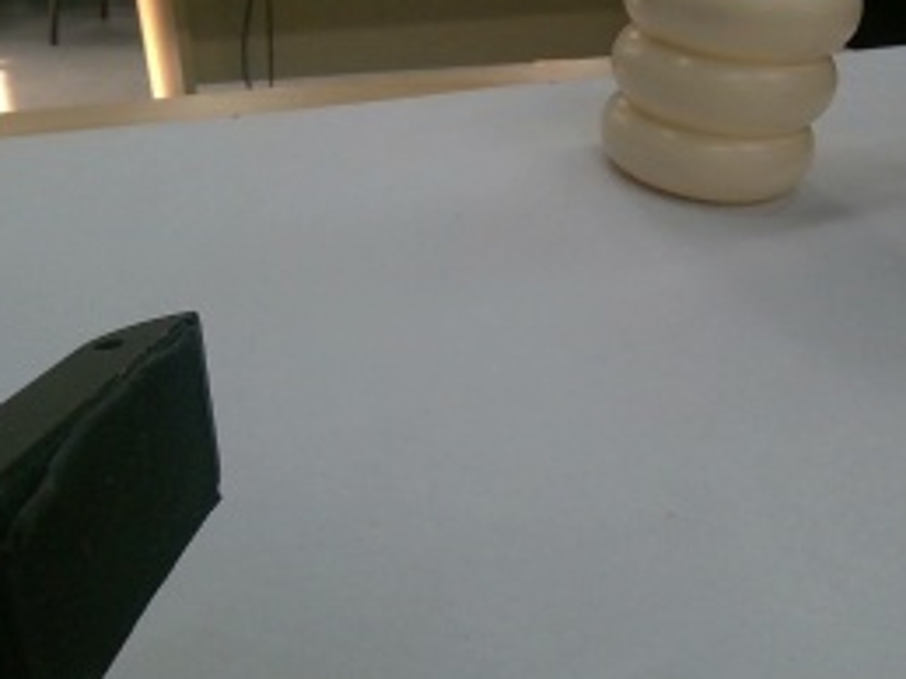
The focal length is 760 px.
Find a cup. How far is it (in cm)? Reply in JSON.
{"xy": [736, 33], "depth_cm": 30.4}
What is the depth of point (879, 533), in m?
0.200
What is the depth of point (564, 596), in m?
0.176
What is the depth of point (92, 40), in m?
2.664
